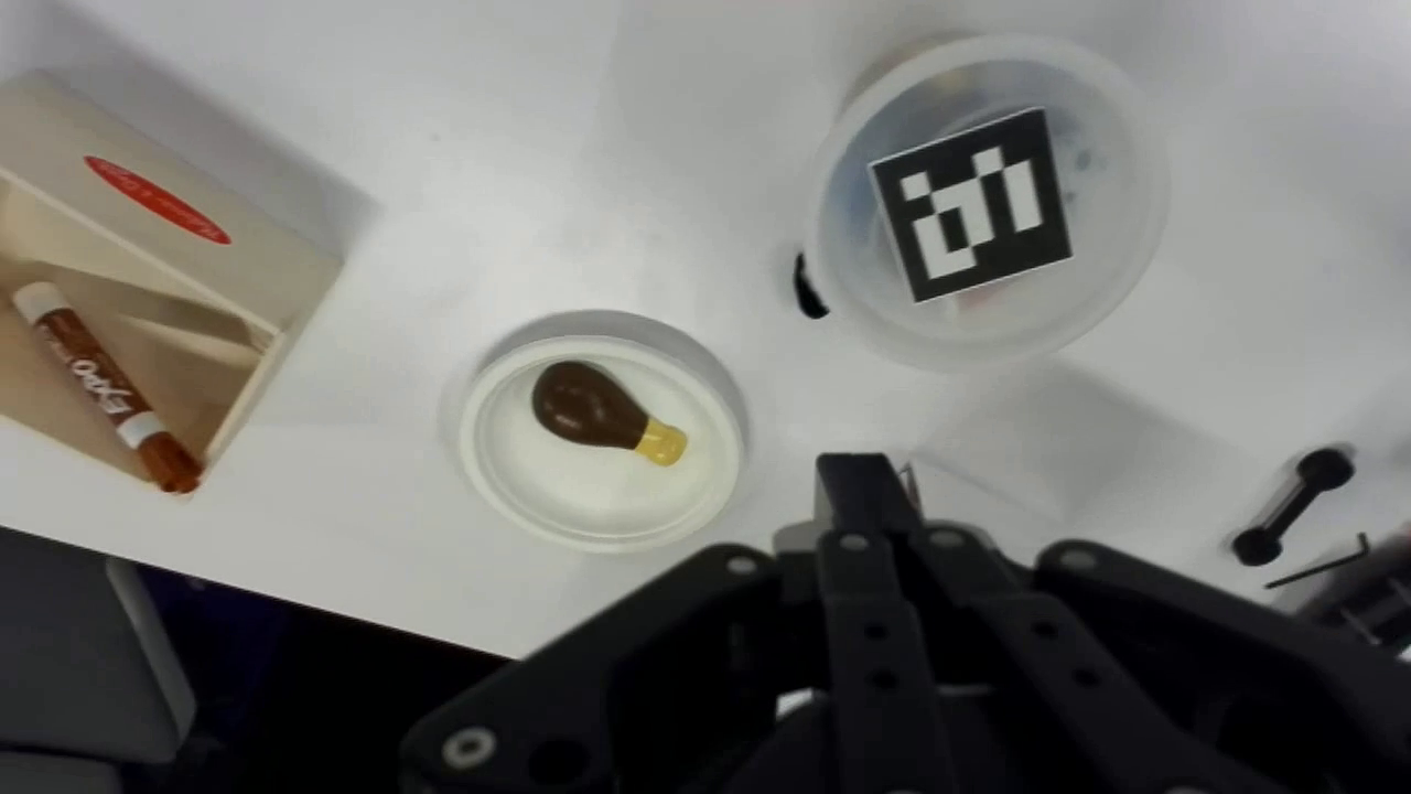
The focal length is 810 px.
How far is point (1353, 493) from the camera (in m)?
0.452
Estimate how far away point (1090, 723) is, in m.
0.080
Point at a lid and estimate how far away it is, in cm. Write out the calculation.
Position in the image: (972, 86)
Edge pixels: (806, 236), (1166, 164)
Apparent span = sqrt((1166 - 806)**2 + (236 - 164)**2) = 367 px
Actual span ~ 11.8 cm
Distance = focal length * actual span / apparent span = 810 * 11.8 / 367 = 26.0 cm
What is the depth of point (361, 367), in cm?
41.9
